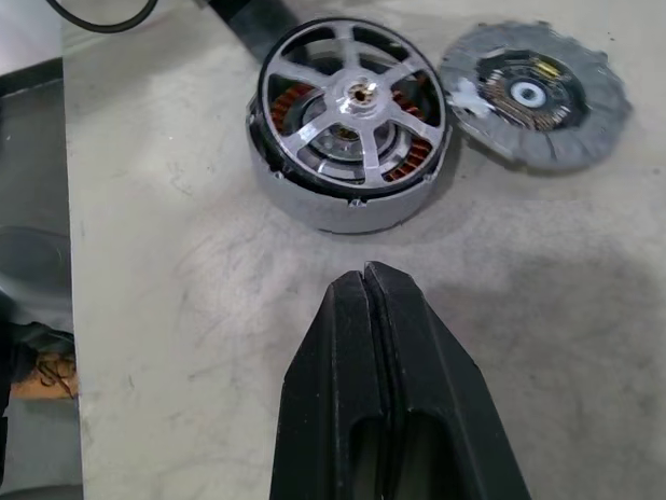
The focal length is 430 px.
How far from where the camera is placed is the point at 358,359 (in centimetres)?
6.6

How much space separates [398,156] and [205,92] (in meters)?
0.14

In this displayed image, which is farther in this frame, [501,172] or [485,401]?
[501,172]

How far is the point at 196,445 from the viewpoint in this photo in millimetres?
153

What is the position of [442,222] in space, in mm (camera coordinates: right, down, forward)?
(48, -12, 188)

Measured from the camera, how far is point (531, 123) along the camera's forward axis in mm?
195

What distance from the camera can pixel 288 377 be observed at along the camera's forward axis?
67mm

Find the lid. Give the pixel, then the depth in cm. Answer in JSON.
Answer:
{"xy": [537, 93], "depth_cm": 20.0}

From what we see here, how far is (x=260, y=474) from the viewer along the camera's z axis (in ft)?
0.48

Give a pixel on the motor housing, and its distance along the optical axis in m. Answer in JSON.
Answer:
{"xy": [309, 204], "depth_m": 0.179}

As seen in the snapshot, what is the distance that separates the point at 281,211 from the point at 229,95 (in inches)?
3.70

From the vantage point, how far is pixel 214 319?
179mm

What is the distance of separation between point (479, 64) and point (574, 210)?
8.5cm

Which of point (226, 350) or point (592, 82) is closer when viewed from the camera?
point (226, 350)

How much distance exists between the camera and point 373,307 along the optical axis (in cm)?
8.0

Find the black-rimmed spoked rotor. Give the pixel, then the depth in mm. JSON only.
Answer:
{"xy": [351, 100], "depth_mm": 178}

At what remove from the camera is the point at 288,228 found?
0.20m

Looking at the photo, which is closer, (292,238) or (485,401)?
(485,401)

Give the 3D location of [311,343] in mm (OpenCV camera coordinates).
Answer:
(-4, 16, 73)
